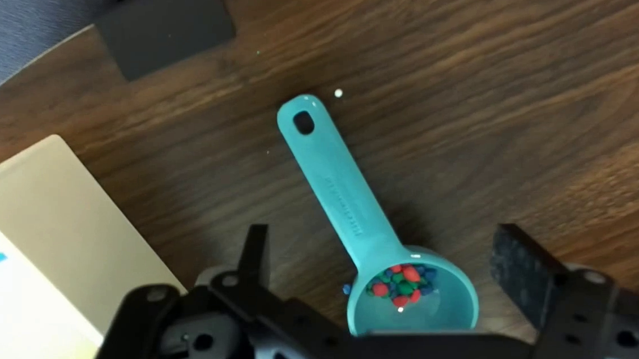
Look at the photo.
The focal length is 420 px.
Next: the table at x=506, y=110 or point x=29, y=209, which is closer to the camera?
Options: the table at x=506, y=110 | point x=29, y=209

point x=29, y=209

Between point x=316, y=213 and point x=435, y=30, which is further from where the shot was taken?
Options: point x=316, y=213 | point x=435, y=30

point x=316, y=213

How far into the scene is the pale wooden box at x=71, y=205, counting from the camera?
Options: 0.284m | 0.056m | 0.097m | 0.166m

0.166m

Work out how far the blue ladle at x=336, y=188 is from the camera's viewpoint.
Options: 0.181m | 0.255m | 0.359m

0.181m

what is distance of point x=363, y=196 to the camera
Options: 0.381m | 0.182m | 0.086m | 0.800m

0.182m

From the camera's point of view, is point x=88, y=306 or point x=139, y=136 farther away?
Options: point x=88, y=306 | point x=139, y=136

point x=139, y=136

